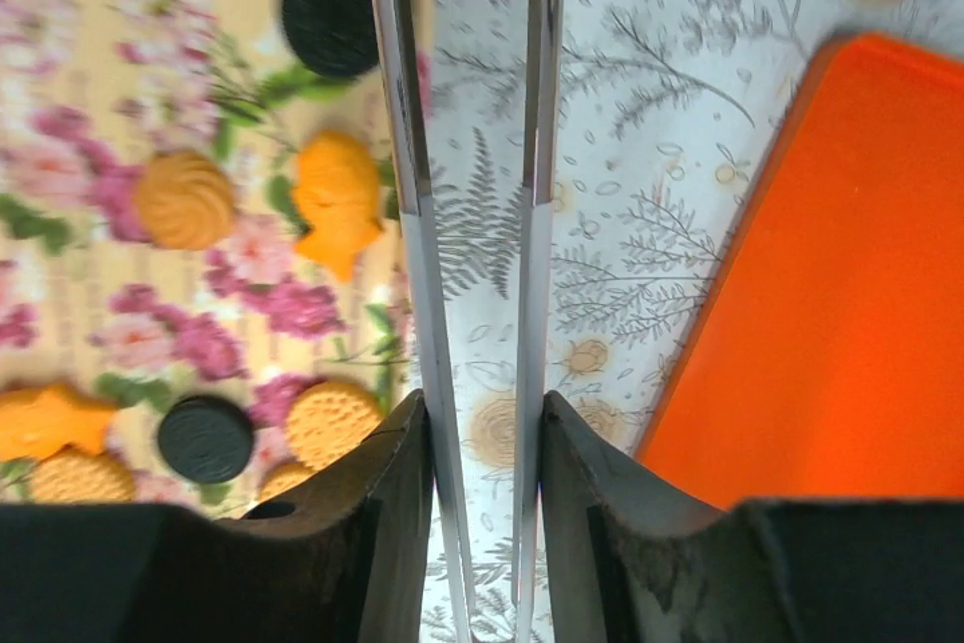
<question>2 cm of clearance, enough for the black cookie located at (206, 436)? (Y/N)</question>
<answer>N</answer>
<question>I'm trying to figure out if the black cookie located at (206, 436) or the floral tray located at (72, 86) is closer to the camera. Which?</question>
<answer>floral tray</answer>
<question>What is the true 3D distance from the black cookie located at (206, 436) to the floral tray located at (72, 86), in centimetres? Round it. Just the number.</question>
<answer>16</answer>
